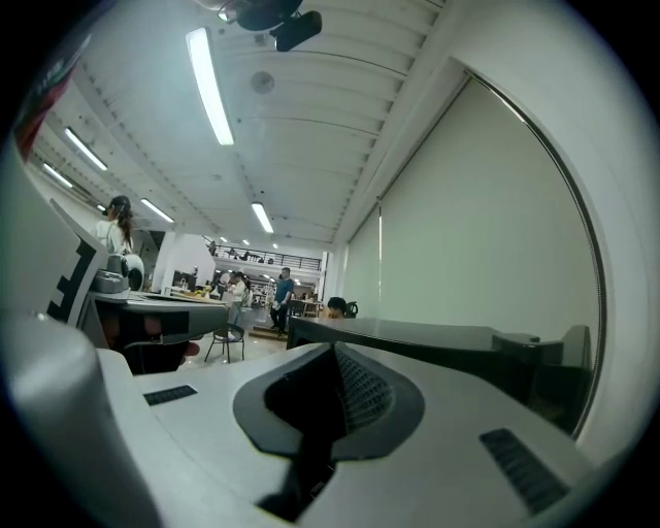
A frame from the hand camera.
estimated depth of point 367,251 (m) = 2.5
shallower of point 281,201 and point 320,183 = point 320,183
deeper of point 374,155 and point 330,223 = point 330,223
